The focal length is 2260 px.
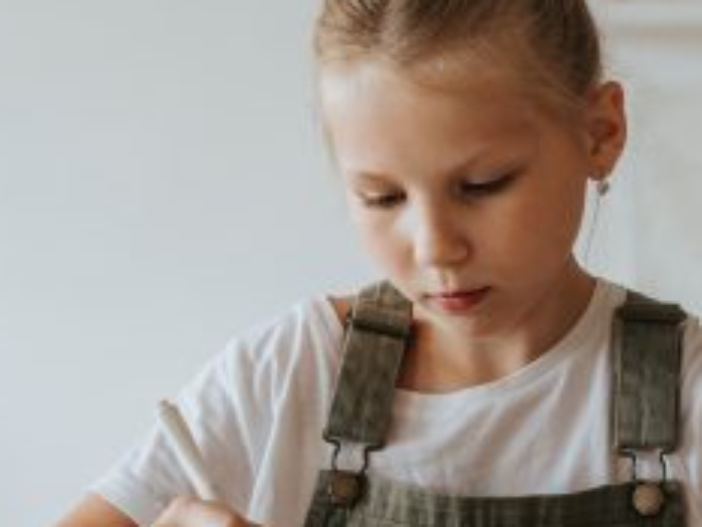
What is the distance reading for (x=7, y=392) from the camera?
4.09 m

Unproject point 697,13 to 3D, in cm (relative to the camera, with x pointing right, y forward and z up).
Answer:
(60, 390, 43)

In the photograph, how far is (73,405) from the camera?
4080 millimetres

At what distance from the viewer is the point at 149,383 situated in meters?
4.07

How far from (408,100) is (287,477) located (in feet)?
1.14

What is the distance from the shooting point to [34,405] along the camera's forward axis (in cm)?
409

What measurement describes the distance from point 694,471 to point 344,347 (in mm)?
294

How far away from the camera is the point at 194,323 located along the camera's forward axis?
407 centimetres

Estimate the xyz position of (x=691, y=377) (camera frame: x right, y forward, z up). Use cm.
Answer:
(27, 177, -9)

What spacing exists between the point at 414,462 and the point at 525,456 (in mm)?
89

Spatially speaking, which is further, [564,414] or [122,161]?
[122,161]

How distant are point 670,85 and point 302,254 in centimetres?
72

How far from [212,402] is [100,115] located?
232 centimetres

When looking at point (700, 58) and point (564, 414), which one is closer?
point (564, 414)

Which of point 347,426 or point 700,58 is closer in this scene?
point 347,426

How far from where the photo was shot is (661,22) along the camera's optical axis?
12.9 feet

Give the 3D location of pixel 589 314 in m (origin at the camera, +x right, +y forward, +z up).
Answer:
(0.19, 1.83, -0.04)

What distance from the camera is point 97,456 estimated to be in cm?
407

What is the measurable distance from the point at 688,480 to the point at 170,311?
241cm

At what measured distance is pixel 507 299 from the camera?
1.67 m

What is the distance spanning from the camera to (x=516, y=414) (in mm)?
1772
